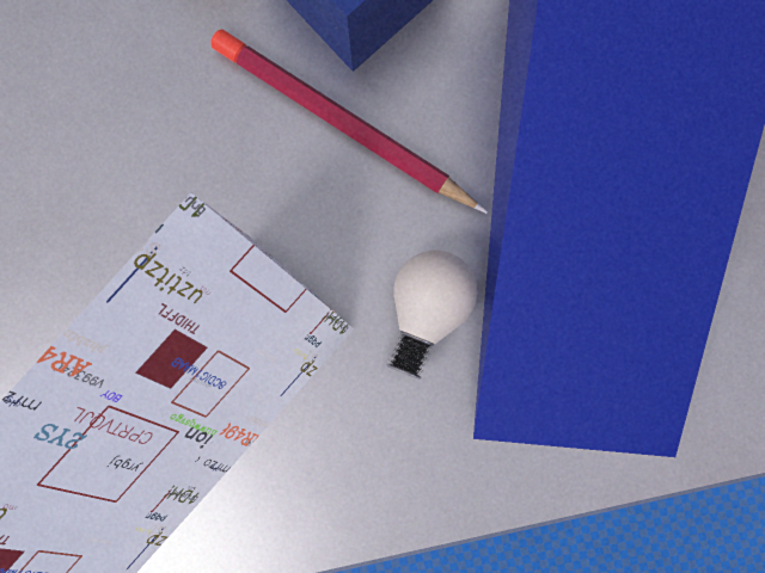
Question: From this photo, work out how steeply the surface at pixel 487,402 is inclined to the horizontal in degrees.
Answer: ~26°.

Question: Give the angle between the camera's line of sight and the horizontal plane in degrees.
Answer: ~86°.

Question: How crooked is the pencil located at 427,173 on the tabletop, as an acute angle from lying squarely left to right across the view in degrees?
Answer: ~33°.

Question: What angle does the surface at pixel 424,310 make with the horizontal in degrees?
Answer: ~32°.

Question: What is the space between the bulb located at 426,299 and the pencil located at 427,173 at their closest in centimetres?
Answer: ~2.2 centimetres.

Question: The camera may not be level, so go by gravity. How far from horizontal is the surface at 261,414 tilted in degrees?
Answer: ~61°.

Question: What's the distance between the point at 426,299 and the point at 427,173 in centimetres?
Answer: ~5.3 centimetres.

